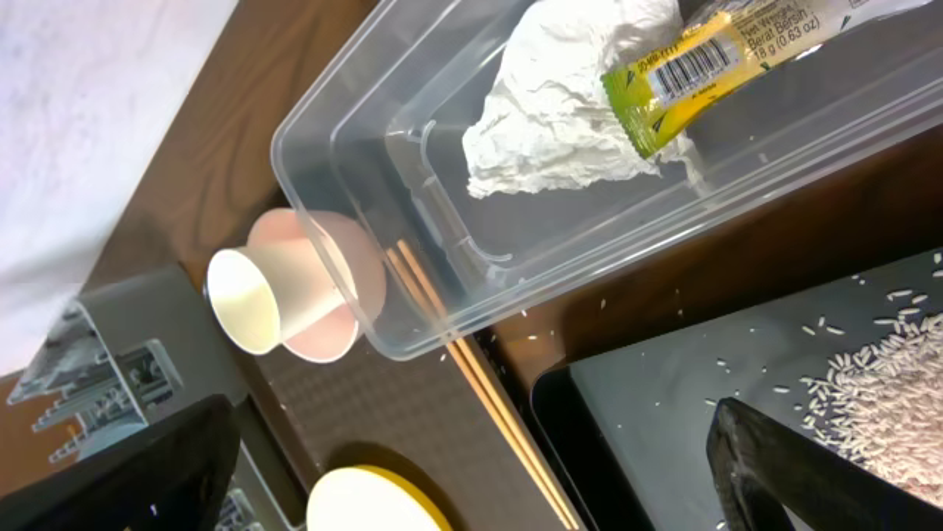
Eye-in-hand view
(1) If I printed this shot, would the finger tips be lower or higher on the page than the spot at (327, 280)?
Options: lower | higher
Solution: lower
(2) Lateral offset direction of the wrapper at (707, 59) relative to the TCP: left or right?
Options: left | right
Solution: right
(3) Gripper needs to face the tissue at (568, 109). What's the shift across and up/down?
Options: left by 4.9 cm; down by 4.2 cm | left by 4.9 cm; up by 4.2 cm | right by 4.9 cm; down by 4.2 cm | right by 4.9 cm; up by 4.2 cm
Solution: right by 4.9 cm; up by 4.2 cm
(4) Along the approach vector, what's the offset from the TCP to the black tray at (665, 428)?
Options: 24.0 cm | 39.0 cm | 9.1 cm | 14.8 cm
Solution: 14.8 cm
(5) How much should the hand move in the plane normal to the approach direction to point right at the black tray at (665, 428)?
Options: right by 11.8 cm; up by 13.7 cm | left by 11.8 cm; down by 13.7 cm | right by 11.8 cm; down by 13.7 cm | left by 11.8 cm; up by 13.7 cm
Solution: right by 11.8 cm; down by 13.7 cm
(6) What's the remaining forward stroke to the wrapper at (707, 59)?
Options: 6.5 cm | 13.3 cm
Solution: 13.3 cm
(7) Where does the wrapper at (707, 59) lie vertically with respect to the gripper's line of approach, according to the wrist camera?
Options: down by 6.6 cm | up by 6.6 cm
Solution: up by 6.6 cm
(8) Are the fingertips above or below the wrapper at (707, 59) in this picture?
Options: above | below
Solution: below
